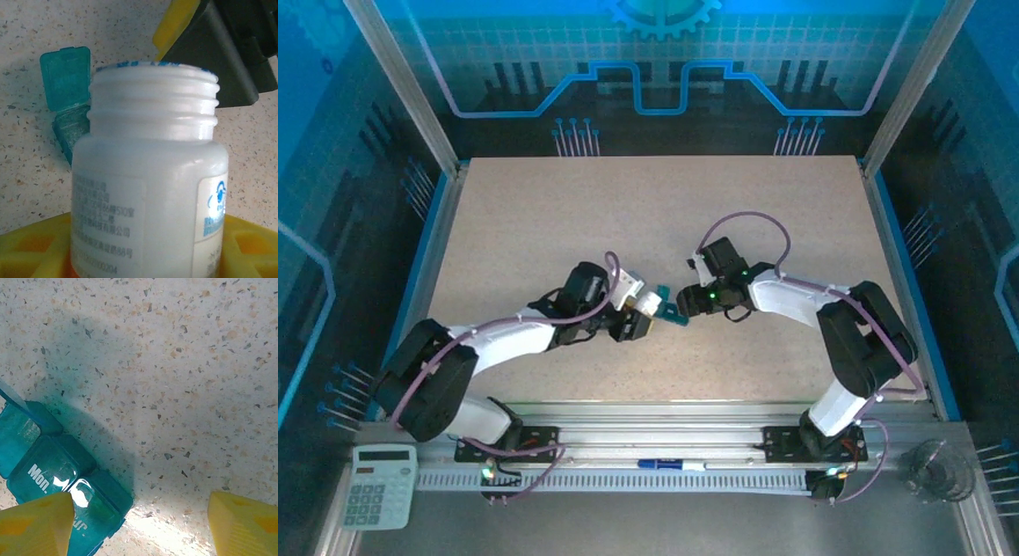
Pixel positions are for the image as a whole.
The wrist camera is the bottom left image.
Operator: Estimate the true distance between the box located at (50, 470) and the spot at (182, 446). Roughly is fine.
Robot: That's roughly 7cm.
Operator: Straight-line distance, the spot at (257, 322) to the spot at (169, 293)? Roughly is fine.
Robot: About 5cm apart.
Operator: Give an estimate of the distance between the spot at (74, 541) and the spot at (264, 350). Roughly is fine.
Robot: 13cm
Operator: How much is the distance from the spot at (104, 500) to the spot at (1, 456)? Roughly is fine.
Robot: The distance is about 6cm.
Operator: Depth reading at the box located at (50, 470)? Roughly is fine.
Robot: Roughly 11cm.
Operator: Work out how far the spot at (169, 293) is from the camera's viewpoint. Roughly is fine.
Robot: Estimated at 12cm.
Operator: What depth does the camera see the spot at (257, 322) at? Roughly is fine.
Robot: Maybe 11cm.
